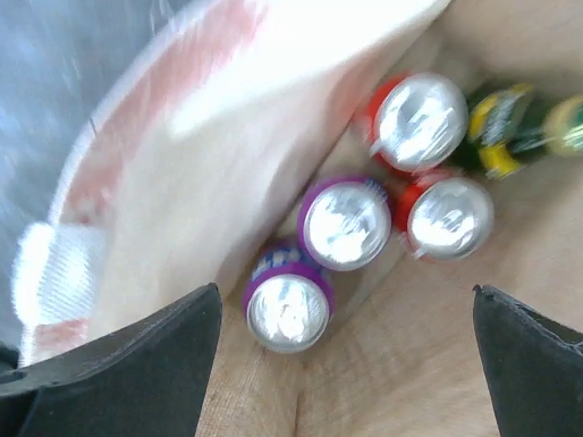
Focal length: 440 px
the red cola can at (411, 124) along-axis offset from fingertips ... 152 mm
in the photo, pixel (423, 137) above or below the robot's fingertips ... above
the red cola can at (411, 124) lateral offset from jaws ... 39 mm right
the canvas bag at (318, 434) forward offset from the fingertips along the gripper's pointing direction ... 9 mm
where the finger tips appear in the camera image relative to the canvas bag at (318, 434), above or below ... above
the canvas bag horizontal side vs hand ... left
